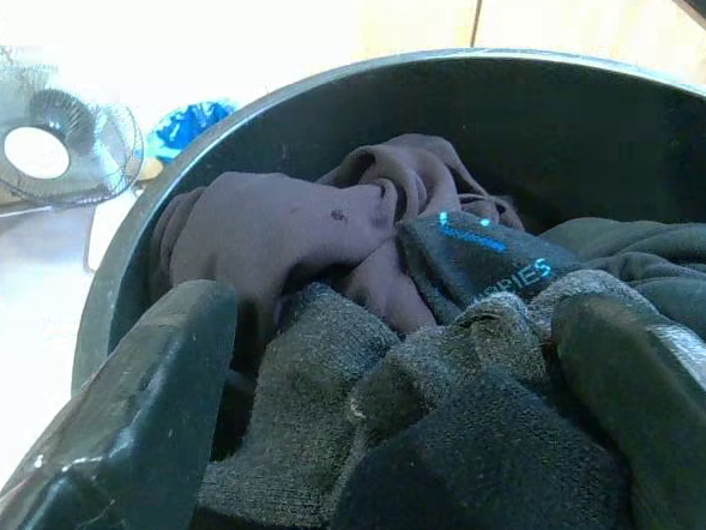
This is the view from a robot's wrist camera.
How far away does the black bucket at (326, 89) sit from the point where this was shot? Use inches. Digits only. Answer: 9.2
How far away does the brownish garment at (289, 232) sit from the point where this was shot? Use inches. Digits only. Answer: 6.0
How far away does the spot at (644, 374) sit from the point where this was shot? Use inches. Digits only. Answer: 3.0
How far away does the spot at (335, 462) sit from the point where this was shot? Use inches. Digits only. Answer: 4.4
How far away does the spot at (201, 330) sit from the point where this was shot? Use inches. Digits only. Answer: 3.2
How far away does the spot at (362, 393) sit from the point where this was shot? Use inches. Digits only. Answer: 4.5
